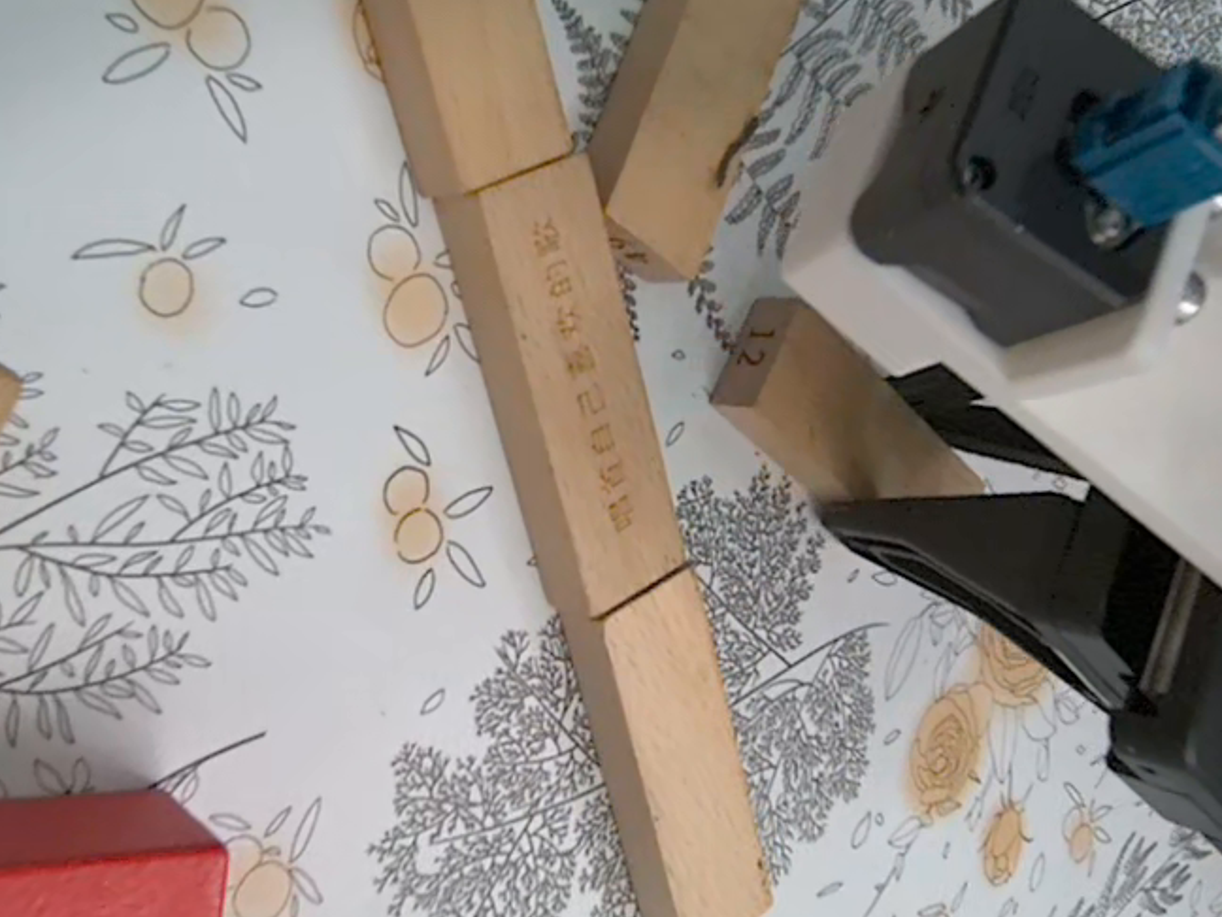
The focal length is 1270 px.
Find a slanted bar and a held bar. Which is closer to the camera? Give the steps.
Slanted bar: pixel (715, 63), depth ≈ 23.9 cm
Held bar: pixel (804, 399), depth ≈ 26.4 cm
Compare the depths: 23.9 < 26.4
Closer: slanted bar
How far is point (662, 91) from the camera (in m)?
0.232
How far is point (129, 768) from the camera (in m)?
0.196
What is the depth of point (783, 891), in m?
0.289
